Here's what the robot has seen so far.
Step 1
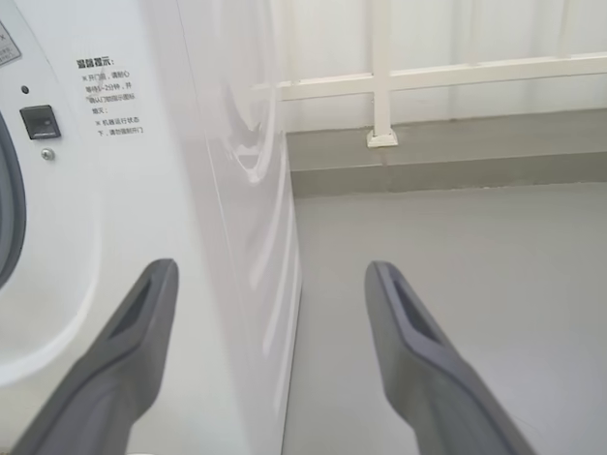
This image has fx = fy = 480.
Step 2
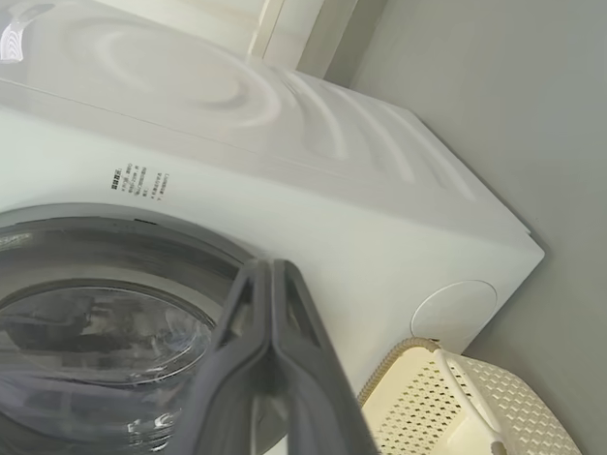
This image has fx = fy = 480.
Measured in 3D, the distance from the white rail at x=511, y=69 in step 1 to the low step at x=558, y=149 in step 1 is 22.0 centimeters.
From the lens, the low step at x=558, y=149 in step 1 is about 114.0 centimeters away.
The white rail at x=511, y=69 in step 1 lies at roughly 118.2 centimeters from the camera.
